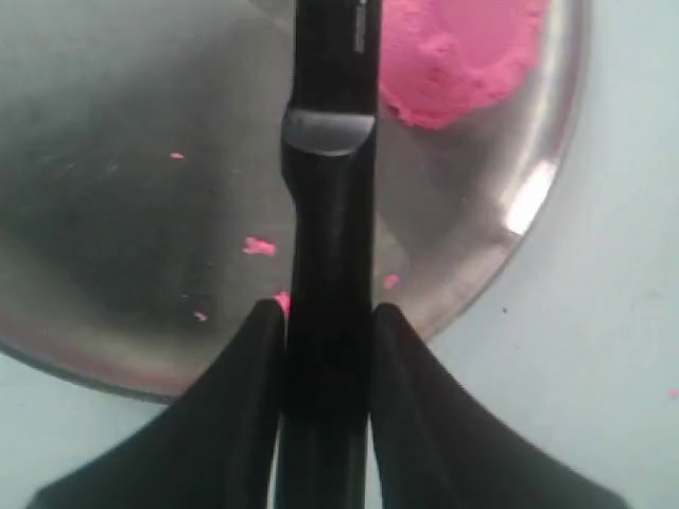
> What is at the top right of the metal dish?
It is a lump of bright pink, dough-like material.
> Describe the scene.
Dark gripper fingers at the bottom hold a long black object upright in the frame. Behind it is a round, shiny metal dish with a pink lump and small pink crumbs, resting on a pale surface.
> Range to the dough located at (456, 54)? Report lengths in millimeters.
182mm
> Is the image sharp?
No, the image is soft and somewhat blurry, especially around the dark fingers at the bottom.
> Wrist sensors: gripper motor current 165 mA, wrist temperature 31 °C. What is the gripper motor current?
The gripper motor current is 165 mA.
> How far is the point at (637, 431) from where the picture was taken? Report lengths in millimeters.
300mm
